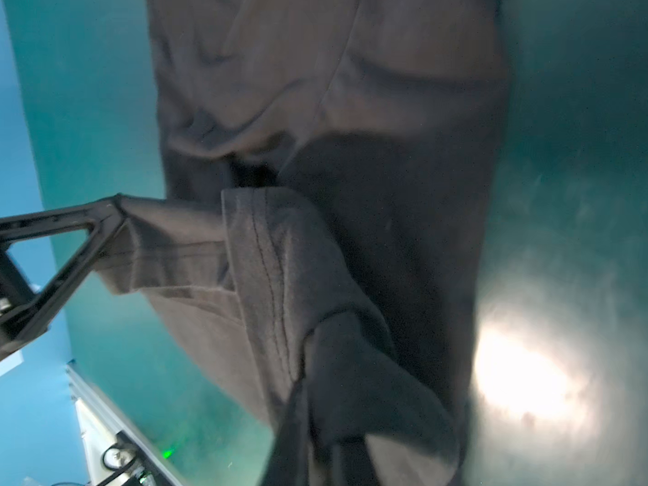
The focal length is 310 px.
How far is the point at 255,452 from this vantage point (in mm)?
286

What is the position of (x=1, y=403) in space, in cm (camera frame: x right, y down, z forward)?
(-57.4, 26.8, 52.0)

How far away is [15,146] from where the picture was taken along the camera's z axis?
0.437 meters

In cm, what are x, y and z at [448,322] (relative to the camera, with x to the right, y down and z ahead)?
(6.1, 3.7, 15.9)

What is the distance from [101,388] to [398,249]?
561 mm

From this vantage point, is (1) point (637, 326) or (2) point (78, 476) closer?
(1) point (637, 326)

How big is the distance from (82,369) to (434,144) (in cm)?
66.1

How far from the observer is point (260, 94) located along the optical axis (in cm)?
16.9

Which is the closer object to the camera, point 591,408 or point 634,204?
point 634,204

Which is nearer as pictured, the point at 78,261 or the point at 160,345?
the point at 78,261

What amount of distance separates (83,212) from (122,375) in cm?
35.6

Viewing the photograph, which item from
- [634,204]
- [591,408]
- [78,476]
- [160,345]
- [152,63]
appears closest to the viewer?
[634,204]

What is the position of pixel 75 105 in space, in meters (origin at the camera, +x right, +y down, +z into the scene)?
(-0.289, -0.150, 0.331)

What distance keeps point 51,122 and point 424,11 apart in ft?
1.584

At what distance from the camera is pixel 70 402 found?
0.611m

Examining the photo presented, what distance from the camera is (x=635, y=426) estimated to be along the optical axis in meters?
0.135

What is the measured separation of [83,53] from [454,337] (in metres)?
0.414

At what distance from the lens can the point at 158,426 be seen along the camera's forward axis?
0.395 m

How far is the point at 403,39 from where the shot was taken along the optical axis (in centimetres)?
12.8

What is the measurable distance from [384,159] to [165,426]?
1.354 feet

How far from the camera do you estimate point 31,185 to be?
1.516ft

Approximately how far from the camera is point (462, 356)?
0.161 meters

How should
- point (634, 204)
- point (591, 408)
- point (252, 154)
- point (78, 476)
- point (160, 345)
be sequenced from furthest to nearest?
point (78, 476) > point (160, 345) > point (252, 154) > point (591, 408) > point (634, 204)
